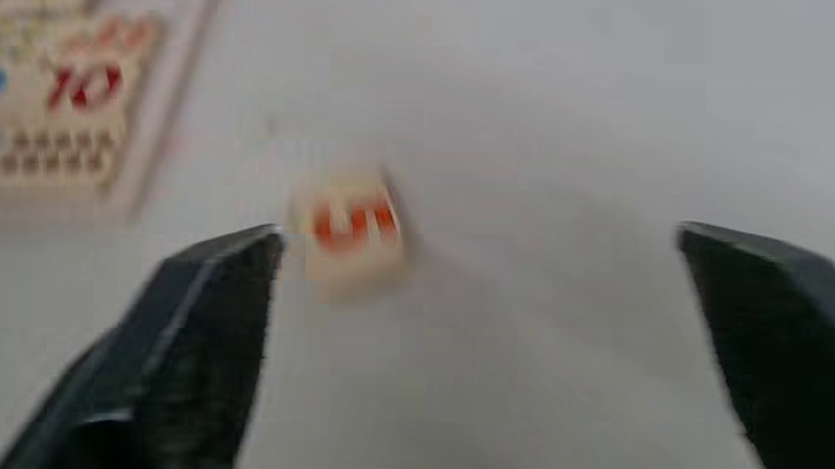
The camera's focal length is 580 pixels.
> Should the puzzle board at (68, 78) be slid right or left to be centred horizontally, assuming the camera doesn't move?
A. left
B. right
B.
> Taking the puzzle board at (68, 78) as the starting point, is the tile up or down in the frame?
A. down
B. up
A.
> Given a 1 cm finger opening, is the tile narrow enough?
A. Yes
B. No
B.
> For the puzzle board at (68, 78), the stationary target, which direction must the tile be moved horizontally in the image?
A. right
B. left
B.
